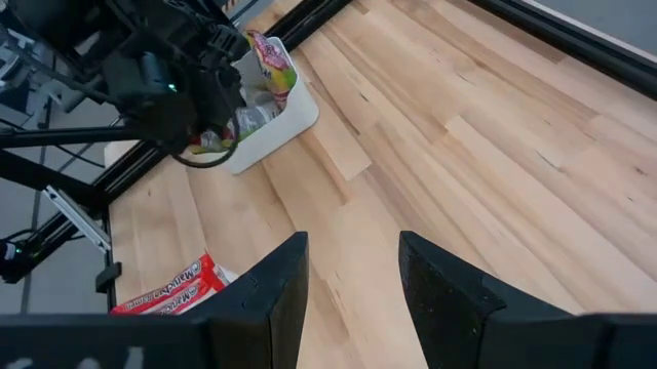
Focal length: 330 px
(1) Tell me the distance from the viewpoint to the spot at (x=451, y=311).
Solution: 7.0 centimeters
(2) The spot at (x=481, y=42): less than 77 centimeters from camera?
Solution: Yes
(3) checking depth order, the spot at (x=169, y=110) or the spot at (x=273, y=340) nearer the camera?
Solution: The spot at (x=273, y=340)
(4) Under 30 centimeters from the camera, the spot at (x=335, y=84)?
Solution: No
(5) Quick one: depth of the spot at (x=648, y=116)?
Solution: 32.1 centimeters
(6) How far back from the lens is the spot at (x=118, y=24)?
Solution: 30.3 centimeters
